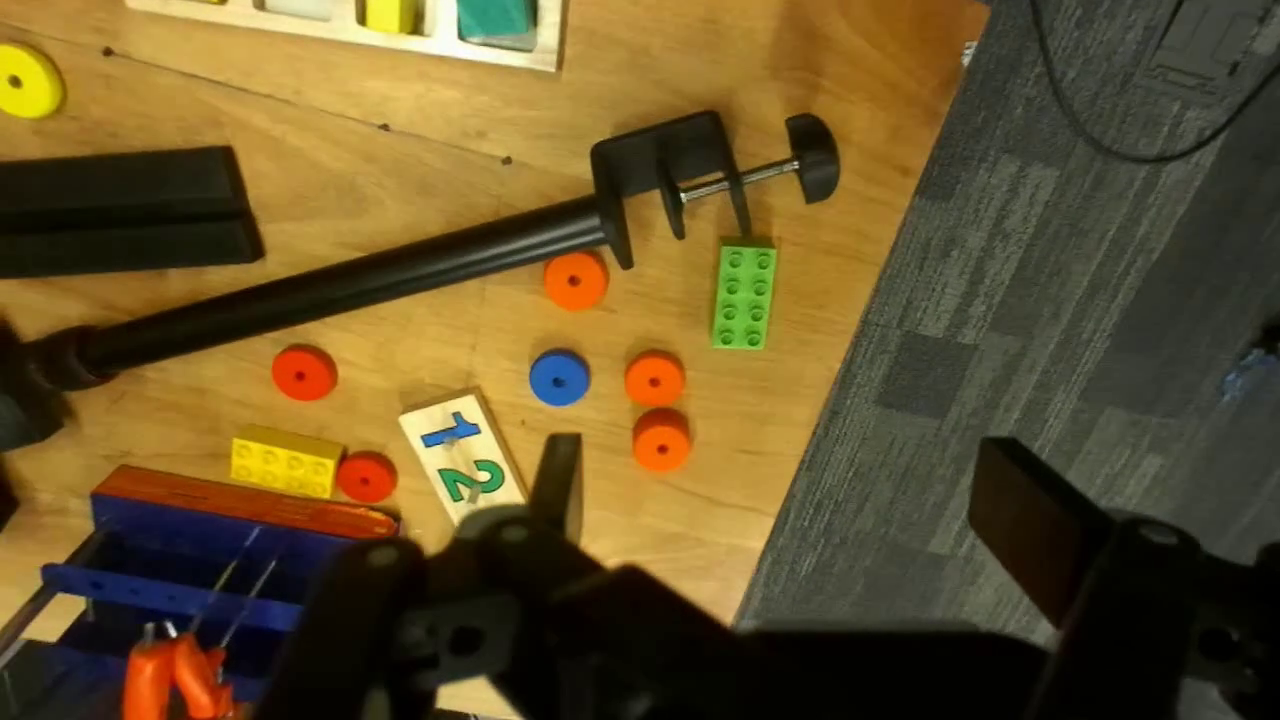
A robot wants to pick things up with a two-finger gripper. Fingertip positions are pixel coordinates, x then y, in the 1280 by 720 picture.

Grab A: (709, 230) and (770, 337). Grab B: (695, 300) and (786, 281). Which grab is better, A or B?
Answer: B

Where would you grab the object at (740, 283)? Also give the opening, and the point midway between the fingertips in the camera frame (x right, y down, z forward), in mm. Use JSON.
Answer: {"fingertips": [[695, 288], [784, 292]], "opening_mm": 53, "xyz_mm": [58, -44, 434]}

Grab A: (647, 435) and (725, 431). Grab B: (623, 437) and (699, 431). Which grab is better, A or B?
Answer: B

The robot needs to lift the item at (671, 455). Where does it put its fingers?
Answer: [[617, 436], [704, 434]]

